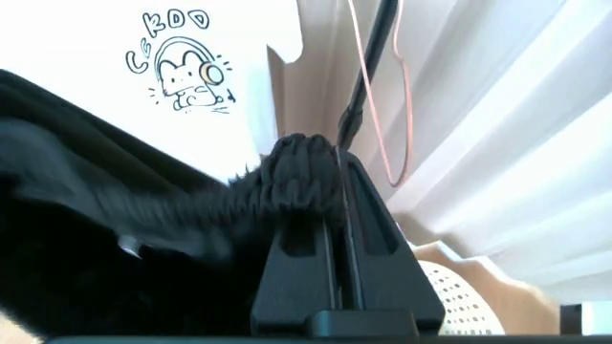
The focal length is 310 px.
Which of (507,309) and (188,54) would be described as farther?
(507,309)

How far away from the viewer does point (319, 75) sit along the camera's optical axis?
2.655 feet

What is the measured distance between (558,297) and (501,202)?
2.395 ft

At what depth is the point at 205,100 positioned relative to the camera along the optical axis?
679 millimetres

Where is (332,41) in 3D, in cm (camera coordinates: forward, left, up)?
(70.3, -6.7, 29.5)

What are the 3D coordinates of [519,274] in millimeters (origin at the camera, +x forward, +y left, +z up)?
(1207, -847, -402)

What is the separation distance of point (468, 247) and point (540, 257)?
22.3 centimetres

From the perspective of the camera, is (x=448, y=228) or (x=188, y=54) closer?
(x=188, y=54)

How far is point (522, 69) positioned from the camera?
515 mm

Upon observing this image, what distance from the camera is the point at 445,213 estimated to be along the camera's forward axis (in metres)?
1.002

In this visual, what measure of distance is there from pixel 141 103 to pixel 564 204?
0.953 meters

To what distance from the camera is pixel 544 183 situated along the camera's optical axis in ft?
2.286

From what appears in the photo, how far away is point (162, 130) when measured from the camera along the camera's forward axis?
63.0 centimetres

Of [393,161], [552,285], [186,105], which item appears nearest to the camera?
[186,105]

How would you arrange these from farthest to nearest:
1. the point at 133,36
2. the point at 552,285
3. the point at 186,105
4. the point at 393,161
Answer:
the point at 552,285 → the point at 393,161 → the point at 186,105 → the point at 133,36

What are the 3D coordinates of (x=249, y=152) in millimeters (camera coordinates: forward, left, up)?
(834, 143, 52)

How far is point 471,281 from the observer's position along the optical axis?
1243mm

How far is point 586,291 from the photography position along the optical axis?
106.5 cm

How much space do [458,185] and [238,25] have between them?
69.0 centimetres

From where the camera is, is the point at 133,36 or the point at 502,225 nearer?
the point at 133,36

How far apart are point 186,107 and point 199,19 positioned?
230 mm

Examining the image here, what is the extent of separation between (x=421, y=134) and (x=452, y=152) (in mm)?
89

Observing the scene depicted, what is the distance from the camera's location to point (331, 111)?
890mm
